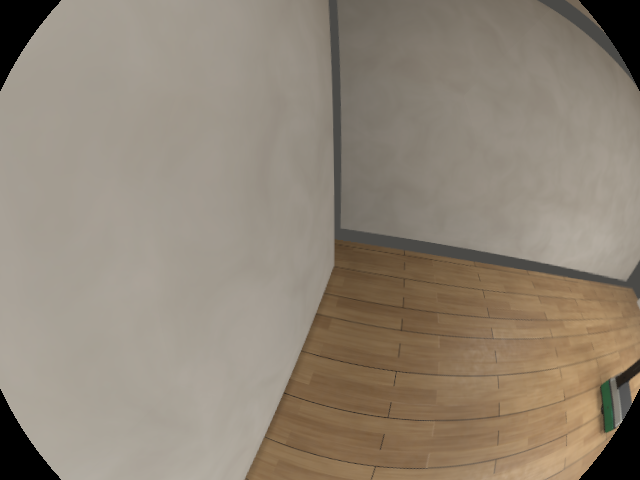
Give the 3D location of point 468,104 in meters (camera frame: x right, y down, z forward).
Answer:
(1.283, -1.170, 1.254)

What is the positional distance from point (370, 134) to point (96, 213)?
6.490 ft

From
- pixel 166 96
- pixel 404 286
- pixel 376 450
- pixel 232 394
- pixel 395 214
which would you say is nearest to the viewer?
pixel 166 96

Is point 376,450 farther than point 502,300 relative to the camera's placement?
No

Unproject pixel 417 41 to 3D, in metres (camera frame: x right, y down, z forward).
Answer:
(0.805, -1.639, 1.072)

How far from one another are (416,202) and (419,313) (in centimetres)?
110.3

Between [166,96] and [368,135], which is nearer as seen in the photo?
[166,96]

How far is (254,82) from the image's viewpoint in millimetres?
451

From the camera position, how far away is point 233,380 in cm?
56.9

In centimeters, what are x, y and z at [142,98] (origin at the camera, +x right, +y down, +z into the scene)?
(-28.1, -22.4, 19.8)

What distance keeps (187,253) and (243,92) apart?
413 millimetres

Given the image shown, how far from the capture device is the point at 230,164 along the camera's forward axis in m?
0.461

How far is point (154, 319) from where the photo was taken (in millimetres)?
298

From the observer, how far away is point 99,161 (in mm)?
166

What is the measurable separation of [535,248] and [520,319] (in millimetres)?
1151

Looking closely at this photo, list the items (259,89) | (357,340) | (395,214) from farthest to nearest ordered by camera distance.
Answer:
(395,214) > (357,340) > (259,89)

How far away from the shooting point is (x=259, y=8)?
32.9 cm

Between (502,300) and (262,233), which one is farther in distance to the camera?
(502,300)

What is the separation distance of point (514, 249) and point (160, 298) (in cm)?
308.8

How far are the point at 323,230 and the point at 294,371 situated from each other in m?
0.972

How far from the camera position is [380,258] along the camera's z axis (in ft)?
6.722

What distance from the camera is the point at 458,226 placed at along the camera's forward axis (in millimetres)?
1975

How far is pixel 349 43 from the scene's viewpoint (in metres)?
1.257
